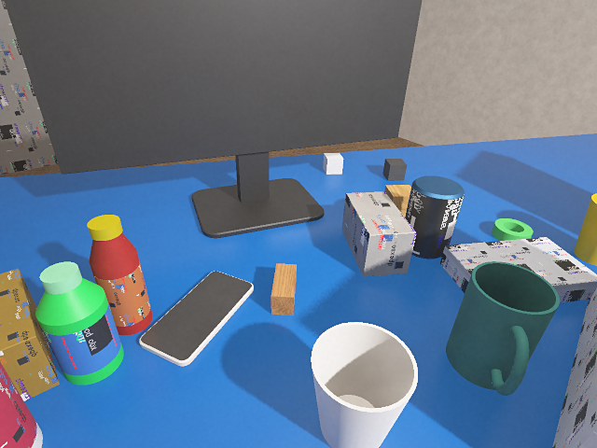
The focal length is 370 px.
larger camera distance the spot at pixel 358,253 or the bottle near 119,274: spot at pixel 358,253
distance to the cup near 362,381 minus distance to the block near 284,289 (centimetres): -9.9
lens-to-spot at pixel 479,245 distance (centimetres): 54.4
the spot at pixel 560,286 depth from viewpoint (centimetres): 47.4
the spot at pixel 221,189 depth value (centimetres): 72.9
